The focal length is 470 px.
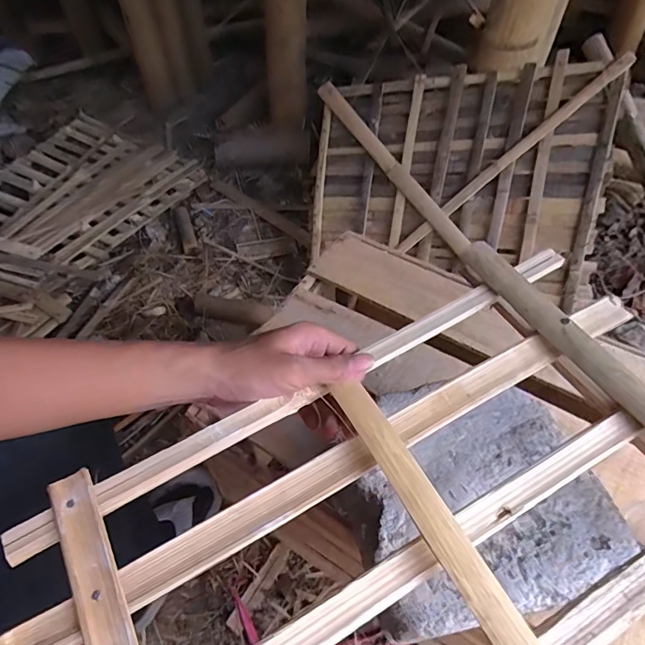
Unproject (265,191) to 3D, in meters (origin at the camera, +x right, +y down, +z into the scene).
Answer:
(-0.163, -0.351, 1.303)

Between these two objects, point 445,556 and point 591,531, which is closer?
point 445,556

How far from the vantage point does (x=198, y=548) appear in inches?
10.53

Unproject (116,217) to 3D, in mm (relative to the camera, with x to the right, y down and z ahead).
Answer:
(-515, -258, 1141)

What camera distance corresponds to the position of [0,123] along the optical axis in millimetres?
1309

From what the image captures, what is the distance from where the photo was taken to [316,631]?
25.0 cm

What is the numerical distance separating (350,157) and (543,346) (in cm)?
75.1

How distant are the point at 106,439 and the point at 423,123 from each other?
87.5 cm

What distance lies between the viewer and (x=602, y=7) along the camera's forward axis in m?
1.44

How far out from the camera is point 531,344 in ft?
1.33

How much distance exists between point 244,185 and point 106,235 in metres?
0.41

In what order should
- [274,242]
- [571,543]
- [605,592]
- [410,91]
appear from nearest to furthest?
[605,592]
[571,543]
[410,91]
[274,242]

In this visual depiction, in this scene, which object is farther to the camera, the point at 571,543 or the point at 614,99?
the point at 614,99

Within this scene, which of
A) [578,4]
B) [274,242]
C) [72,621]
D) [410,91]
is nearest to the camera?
[72,621]

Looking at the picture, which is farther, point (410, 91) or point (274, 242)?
point (274, 242)

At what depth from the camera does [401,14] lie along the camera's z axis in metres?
1.28

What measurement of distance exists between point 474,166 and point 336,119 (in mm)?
320

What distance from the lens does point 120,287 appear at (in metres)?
1.05

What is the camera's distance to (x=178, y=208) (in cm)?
126.2

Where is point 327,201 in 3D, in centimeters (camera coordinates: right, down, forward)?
(0.4, -25.7, 105.6)

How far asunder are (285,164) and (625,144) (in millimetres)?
808

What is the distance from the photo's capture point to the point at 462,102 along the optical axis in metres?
0.97

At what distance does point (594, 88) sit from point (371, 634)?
94.7 cm
